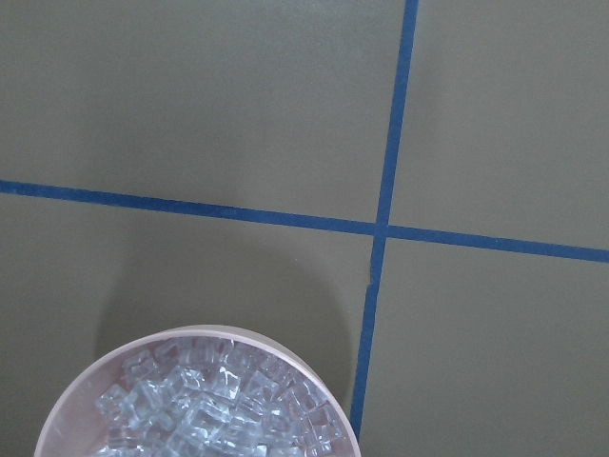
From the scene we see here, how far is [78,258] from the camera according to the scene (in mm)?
349

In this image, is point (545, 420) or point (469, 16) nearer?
point (469, 16)

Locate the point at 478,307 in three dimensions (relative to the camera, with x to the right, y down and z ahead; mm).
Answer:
(140, 66, 358)

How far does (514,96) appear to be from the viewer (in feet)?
1.133

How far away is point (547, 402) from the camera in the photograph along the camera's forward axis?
1.198ft

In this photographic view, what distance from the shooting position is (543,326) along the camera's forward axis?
360mm

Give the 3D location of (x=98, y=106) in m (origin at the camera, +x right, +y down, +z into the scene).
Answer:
(-0.160, -0.094, 0.340)

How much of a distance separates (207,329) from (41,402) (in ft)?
0.667

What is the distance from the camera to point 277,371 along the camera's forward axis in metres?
0.309

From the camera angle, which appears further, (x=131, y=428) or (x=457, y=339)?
(x=457, y=339)

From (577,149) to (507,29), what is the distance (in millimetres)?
110

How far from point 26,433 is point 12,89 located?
0.907 ft

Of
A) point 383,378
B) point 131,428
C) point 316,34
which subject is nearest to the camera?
point 131,428

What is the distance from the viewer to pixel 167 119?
1.123 feet

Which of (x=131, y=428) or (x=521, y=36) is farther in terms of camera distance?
(x=521, y=36)

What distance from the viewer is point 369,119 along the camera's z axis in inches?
13.58

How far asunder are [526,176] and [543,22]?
4.73 inches

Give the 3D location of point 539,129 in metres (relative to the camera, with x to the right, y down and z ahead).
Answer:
(0.185, -0.077, 0.348)

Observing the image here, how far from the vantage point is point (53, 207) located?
0.346 meters

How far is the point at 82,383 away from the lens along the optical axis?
0.864ft

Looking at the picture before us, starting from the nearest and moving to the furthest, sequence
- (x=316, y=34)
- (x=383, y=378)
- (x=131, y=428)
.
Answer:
(x=131, y=428)
(x=316, y=34)
(x=383, y=378)

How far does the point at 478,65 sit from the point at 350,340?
0.787 ft

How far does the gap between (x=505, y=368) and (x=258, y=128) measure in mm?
281
